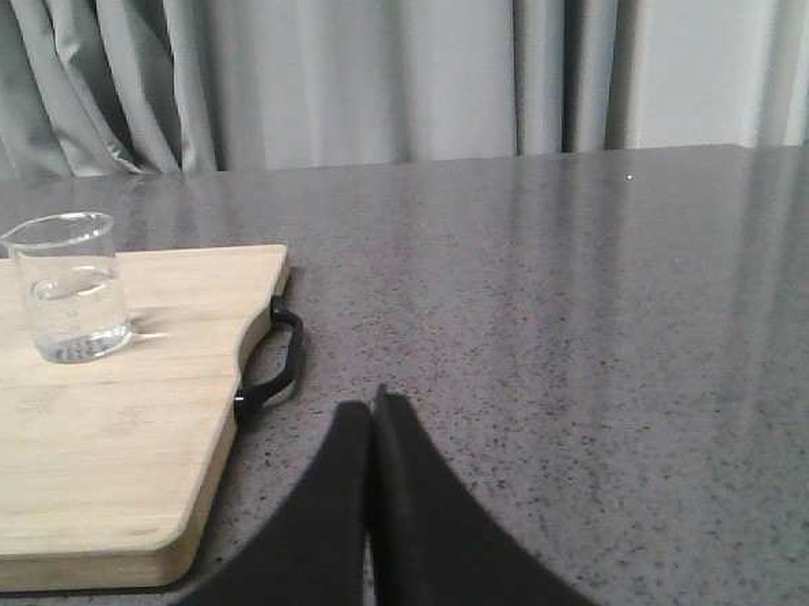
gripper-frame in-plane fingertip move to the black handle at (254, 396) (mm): 52 left / 84 down
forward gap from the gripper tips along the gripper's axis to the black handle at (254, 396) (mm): 154
